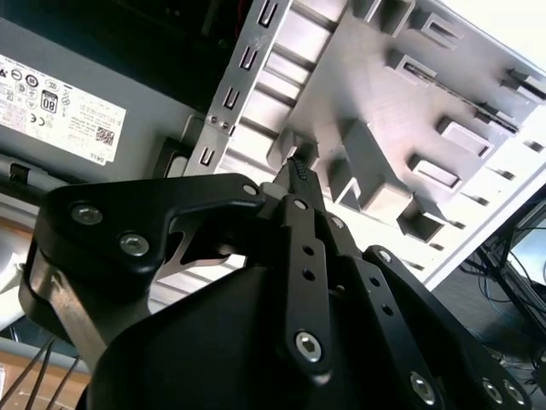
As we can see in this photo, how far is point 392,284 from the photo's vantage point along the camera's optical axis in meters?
0.111

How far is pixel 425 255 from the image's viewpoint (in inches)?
17.80

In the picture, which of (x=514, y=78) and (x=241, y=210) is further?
(x=514, y=78)

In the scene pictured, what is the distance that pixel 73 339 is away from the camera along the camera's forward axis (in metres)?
0.075

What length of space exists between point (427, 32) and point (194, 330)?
0.310 meters

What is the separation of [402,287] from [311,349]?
55 millimetres

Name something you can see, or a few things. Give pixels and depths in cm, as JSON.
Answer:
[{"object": "power supply", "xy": [129, 69], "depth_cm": 19.4}, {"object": "holder", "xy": [341, 78], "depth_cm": 32.8}]

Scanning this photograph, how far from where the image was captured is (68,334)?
7.7 centimetres

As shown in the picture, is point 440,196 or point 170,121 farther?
point 440,196

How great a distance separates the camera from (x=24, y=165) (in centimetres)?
20.9

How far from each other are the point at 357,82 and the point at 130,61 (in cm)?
21.3

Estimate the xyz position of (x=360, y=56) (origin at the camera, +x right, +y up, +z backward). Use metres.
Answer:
(0.083, 0.137, -0.317)

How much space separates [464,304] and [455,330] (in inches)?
72.80

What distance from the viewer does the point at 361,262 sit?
0.105m

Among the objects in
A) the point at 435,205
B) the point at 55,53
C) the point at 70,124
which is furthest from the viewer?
the point at 435,205

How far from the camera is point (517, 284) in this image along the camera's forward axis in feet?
3.834

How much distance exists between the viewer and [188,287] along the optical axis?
49.0 centimetres

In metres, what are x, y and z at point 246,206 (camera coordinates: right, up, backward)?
(-0.008, -0.001, -0.112)
